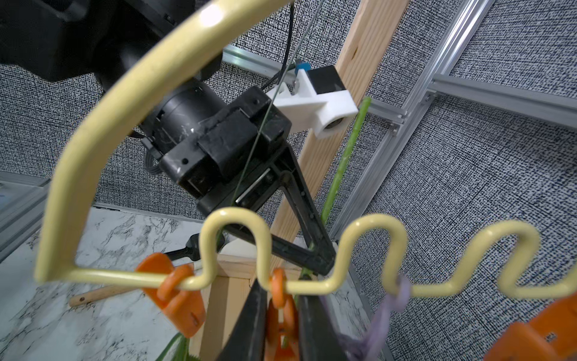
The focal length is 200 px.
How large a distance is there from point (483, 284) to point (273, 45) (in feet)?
1.788

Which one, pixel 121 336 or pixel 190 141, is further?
pixel 121 336

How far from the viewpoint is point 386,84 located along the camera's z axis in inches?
18.35

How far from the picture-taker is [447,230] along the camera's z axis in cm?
38.9

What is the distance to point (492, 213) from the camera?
332mm

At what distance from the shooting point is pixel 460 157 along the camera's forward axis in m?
0.391

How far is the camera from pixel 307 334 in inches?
2.58

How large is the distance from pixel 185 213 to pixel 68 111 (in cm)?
33.1

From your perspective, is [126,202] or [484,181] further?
[126,202]

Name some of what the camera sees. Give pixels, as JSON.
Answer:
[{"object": "orange clip", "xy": [175, 300]}, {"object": "wavy wire", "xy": [395, 251]}]

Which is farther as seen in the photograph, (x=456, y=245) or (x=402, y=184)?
(x=402, y=184)

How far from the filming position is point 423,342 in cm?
38.6

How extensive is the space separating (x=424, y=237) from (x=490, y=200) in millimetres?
130

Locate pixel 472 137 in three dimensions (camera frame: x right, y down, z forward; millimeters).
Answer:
(359, -67, 377)

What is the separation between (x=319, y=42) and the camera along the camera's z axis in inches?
16.64

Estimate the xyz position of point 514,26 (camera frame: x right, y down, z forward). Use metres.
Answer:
(0.406, -0.242, 0.350)

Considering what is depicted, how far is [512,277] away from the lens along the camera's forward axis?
0.311ft

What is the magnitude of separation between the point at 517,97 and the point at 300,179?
0.416m
